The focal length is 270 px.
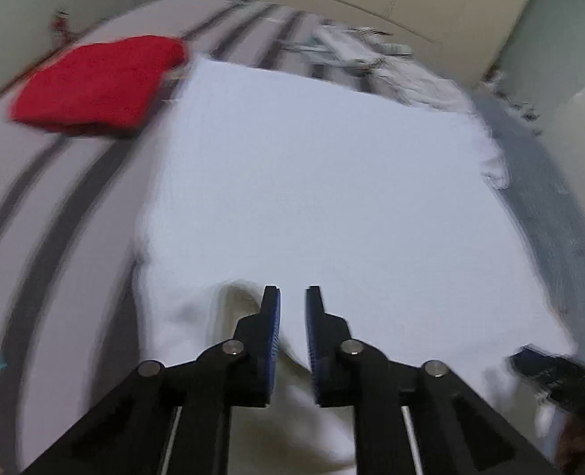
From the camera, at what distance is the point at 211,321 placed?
0.17 metres

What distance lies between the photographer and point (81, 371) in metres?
0.13

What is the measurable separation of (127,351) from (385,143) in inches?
15.19

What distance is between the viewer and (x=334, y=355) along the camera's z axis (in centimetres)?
8.0

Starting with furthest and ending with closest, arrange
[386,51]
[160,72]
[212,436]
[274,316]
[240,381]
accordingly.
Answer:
[386,51] > [160,72] > [274,316] > [240,381] > [212,436]

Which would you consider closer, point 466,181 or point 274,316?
point 274,316

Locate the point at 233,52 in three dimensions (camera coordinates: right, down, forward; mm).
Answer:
(-111, -340, 415)

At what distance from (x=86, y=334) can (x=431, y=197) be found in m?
0.39

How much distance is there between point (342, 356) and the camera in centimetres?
7.6

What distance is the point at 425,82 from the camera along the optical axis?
1.826 feet

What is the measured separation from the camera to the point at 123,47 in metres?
0.28

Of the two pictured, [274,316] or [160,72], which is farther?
[160,72]

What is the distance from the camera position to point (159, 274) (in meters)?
0.18

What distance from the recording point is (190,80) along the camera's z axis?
31.2cm

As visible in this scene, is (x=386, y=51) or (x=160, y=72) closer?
(x=160, y=72)

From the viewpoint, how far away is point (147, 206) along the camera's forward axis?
0.699ft

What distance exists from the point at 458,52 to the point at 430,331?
1.77 m

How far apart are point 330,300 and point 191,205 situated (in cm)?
13.9

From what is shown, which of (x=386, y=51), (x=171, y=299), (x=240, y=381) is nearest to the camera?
(x=240, y=381)

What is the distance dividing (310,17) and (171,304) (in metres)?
0.97

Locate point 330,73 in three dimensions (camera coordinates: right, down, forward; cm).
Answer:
(7.5, -31.9, 46.3)

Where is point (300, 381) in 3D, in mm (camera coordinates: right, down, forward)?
(5, 99, 170)

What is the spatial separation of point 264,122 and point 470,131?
446 millimetres
